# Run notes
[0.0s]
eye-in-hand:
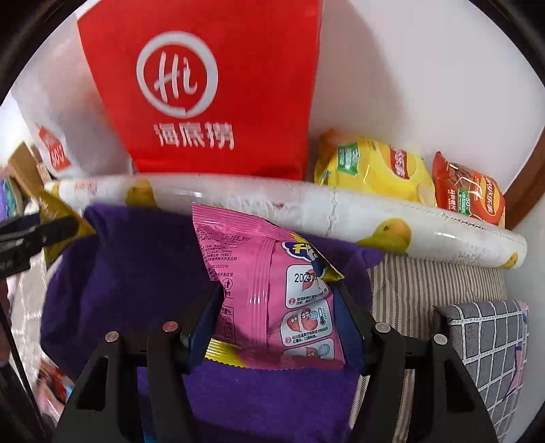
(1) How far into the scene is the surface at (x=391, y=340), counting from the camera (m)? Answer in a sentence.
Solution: From the lens, the surface at (x=391, y=340) is about 0.062 m away.
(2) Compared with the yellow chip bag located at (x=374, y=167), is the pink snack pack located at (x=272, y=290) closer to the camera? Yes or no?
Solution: Yes
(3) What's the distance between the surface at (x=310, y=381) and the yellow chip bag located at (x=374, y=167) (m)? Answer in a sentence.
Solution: Between the surface at (x=310, y=381) and the yellow chip bag located at (x=374, y=167), the distance is 0.226 m.
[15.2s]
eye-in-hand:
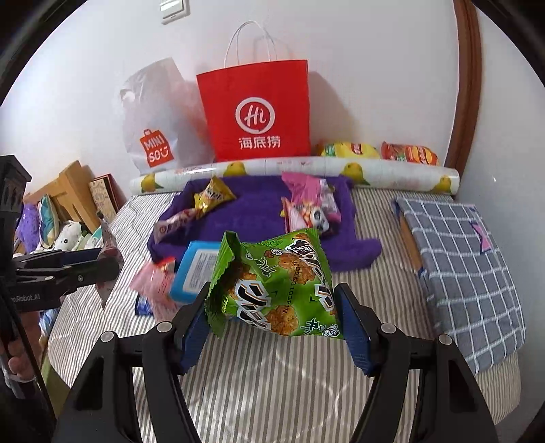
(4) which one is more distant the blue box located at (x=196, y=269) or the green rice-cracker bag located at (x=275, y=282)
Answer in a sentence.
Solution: Between the green rice-cracker bag located at (x=275, y=282) and the blue box located at (x=196, y=269), the one that lies farther from the camera is the blue box.
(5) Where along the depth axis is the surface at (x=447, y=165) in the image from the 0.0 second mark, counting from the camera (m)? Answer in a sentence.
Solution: The surface at (x=447, y=165) in the image from the 0.0 second mark has a depth from the camera of 0.224 m.
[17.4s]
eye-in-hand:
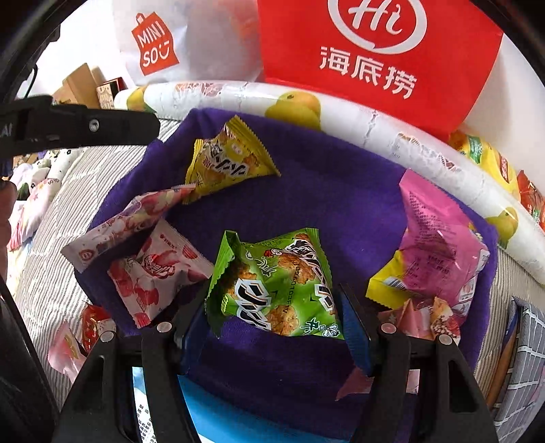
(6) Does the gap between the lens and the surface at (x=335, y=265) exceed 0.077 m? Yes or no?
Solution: Yes
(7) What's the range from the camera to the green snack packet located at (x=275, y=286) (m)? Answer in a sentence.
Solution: The range from the camera to the green snack packet located at (x=275, y=286) is 0.093 m.
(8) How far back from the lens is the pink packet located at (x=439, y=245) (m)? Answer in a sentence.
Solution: Relative to the camera, the pink packet located at (x=439, y=245) sits at a depth of 0.105 m.
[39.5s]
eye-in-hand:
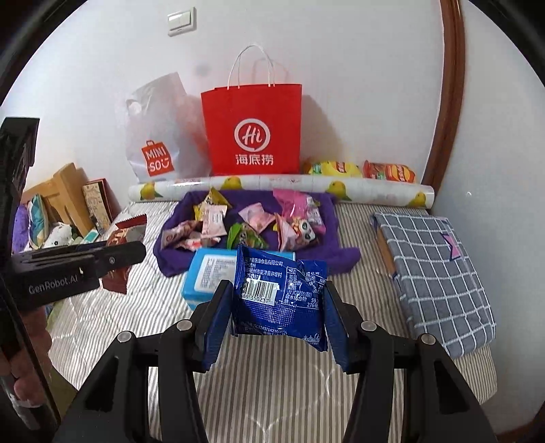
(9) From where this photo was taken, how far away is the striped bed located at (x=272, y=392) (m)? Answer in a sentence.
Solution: Seen from the camera, the striped bed located at (x=272, y=392) lies at a depth of 0.210 m.
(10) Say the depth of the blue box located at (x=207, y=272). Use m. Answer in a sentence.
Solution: The blue box located at (x=207, y=272) is at a depth of 0.282 m.
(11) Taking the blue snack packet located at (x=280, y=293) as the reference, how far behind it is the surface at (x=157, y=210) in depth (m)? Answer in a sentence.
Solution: The depth offset of the surface at (x=157, y=210) relative to the blue snack packet located at (x=280, y=293) is 0.395 m.
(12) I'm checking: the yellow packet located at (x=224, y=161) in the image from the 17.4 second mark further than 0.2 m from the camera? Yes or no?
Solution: No
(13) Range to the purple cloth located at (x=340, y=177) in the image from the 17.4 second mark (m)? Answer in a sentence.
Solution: From where the picture was taken, the purple cloth located at (x=340, y=177) in the image from the 17.4 second mark is about 0.176 m away.
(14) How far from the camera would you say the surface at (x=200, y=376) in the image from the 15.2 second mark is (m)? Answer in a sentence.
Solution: Looking through the camera, the surface at (x=200, y=376) in the image from the 15.2 second mark is about 0.196 m away.
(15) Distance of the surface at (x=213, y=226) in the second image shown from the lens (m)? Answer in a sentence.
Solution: By my estimate, the surface at (x=213, y=226) in the second image shown is 0.380 m from the camera.
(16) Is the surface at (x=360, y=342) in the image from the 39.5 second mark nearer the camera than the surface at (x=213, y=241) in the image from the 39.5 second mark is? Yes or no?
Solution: Yes
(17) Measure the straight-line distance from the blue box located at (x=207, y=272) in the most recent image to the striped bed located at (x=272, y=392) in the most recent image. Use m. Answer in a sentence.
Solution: From the blue box located at (x=207, y=272) in the most recent image to the striped bed located at (x=272, y=392) in the most recent image it is 0.187 m.
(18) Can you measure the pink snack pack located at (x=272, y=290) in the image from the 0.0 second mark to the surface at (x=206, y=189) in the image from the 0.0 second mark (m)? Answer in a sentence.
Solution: Measured in 3D, the distance from the pink snack pack located at (x=272, y=290) in the image from the 0.0 second mark to the surface at (x=206, y=189) in the image from the 0.0 second mark is 0.120 m.
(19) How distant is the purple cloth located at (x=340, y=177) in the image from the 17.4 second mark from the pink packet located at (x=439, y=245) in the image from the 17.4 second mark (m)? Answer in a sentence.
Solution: The 3D distance between the pink packet located at (x=439, y=245) in the image from the 17.4 second mark and the purple cloth located at (x=340, y=177) in the image from the 17.4 second mark comes to 0.103 m.
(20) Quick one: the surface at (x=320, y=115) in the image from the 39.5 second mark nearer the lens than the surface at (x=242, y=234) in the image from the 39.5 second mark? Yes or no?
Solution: No
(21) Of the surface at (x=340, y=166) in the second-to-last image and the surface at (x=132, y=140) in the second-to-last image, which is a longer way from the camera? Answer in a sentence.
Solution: Between the surface at (x=340, y=166) in the second-to-last image and the surface at (x=132, y=140) in the second-to-last image, the object deeper in the scene is the surface at (x=340, y=166) in the second-to-last image.
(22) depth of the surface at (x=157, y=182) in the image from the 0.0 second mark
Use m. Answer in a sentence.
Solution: The distance from the camera to the surface at (x=157, y=182) in the image from the 0.0 second mark is 0.177 m.
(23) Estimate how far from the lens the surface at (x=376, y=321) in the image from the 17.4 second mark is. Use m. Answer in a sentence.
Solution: The surface at (x=376, y=321) in the image from the 17.4 second mark has a depth from the camera of 0.075 m.
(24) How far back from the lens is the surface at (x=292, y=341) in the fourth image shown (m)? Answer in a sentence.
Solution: The camera's distance to the surface at (x=292, y=341) in the fourth image shown comes out to 0.265 m.
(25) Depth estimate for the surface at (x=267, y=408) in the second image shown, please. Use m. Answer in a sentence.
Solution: From the lens, the surface at (x=267, y=408) in the second image shown is about 0.168 m away.
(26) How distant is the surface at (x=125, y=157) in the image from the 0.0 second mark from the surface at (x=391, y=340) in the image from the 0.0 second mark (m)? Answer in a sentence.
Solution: distance from the surface at (x=391, y=340) in the image from the 0.0 second mark to the surface at (x=125, y=157) in the image from the 0.0 second mark is roughly 0.345 m
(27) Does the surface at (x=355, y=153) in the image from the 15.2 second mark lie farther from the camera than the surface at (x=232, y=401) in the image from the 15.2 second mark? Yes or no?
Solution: Yes
